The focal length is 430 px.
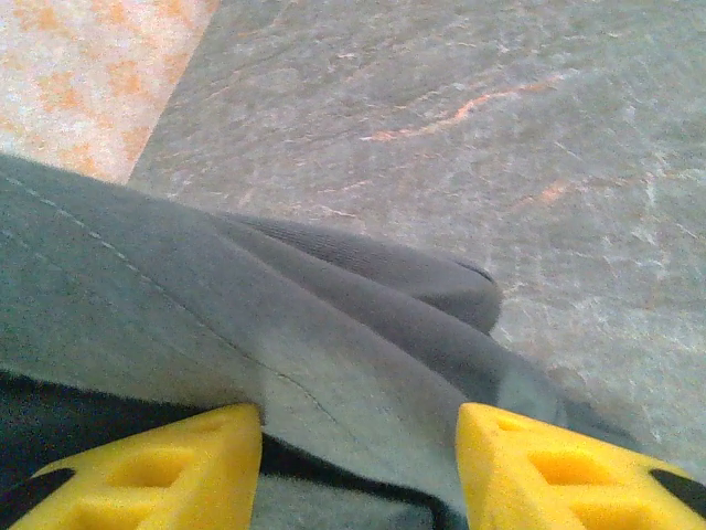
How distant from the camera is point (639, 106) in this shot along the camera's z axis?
0.307 meters

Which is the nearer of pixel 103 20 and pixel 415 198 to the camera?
pixel 415 198

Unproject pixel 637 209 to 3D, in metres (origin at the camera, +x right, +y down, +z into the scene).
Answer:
(0.187, -0.035, 0.285)

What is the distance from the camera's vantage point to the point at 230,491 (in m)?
0.074

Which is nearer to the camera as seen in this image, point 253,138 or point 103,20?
point 253,138

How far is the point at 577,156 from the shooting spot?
1.036 feet

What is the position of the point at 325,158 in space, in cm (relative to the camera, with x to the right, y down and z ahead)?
(-3.2, -10.3, 43.2)

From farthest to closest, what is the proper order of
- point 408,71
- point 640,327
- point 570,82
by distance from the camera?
point 408,71
point 570,82
point 640,327

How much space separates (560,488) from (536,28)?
40.7 cm

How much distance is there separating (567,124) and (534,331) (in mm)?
162

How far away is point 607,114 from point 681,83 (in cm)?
4.8

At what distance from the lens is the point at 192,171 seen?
0.530 m

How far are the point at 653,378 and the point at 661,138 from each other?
0.162m

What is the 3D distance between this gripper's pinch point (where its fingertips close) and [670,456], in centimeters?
23.6

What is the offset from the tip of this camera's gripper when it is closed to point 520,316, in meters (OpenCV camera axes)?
(0.112, 0.003, 0.204)

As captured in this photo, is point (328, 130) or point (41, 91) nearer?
point (328, 130)

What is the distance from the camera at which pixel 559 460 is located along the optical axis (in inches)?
2.80

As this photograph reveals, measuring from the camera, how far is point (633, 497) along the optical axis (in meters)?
0.058

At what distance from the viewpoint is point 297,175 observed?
44.3 cm

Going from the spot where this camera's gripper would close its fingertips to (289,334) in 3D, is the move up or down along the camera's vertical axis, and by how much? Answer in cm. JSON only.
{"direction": "up", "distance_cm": 2.1}

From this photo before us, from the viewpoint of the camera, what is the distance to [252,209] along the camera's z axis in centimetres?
45.8

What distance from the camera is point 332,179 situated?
0.419 metres

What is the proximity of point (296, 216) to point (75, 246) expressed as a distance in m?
0.361

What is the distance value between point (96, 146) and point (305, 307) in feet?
2.234

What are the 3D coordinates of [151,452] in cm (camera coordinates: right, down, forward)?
(-3.4, 3.2, 7.1)

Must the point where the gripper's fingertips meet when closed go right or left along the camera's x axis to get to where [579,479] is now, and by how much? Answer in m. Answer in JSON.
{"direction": "right", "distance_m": 0.037}

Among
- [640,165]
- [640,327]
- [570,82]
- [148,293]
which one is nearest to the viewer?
[148,293]
